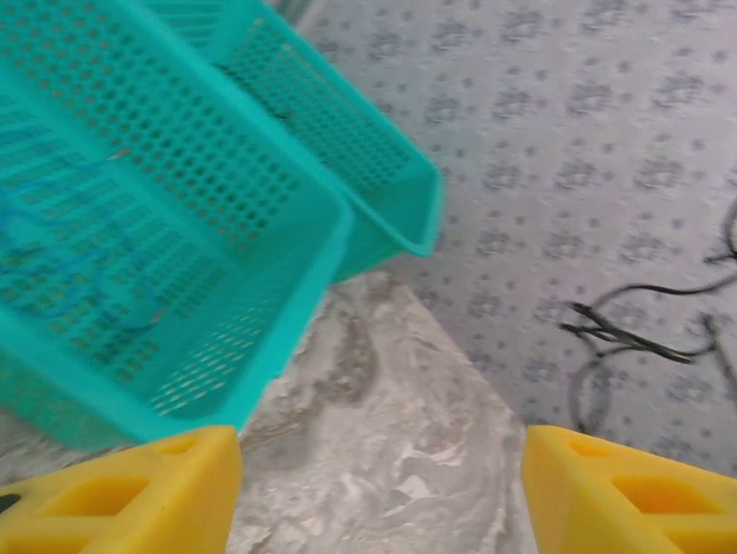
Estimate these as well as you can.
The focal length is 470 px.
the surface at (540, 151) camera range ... 22 in
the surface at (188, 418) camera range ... 7 in
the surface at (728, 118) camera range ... 19 in
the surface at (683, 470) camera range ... 3 in
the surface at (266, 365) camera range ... 8 in
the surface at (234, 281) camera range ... 15 in
